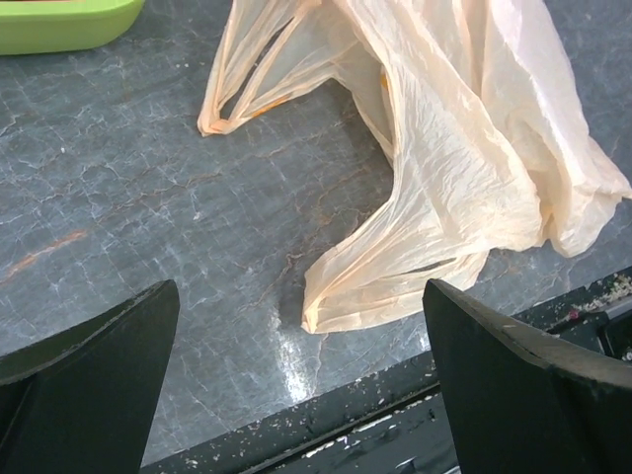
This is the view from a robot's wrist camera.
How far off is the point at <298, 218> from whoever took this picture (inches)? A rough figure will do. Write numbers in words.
fourteen inches
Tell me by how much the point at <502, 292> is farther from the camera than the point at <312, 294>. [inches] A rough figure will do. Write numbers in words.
four inches
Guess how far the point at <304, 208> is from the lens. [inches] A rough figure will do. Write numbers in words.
fourteen inches
